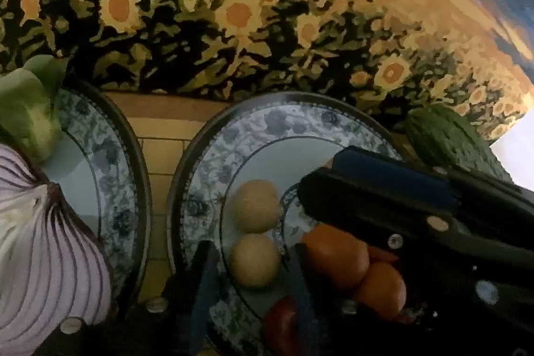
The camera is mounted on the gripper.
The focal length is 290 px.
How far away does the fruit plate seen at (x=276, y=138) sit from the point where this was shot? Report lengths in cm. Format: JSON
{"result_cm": 17.3}
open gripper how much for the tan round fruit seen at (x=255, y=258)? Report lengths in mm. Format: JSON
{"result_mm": 22}
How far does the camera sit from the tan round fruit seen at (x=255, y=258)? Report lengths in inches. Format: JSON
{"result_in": 4.9}
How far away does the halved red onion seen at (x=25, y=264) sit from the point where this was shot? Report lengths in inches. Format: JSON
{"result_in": 2.7}
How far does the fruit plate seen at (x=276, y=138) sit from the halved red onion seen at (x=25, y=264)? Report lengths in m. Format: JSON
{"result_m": 0.146}
